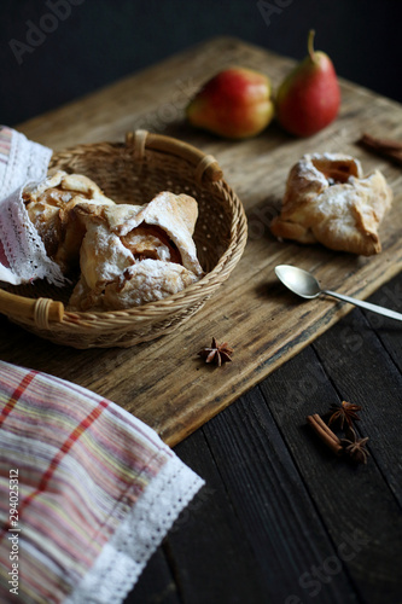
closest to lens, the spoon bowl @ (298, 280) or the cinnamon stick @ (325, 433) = cinnamon stick
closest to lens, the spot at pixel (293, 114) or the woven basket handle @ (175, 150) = woven basket handle @ (175, 150)
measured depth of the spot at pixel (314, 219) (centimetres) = 77.2
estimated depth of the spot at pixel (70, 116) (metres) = 0.977
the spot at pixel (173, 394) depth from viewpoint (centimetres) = 68.0
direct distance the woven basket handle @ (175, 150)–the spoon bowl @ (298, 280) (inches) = 6.4
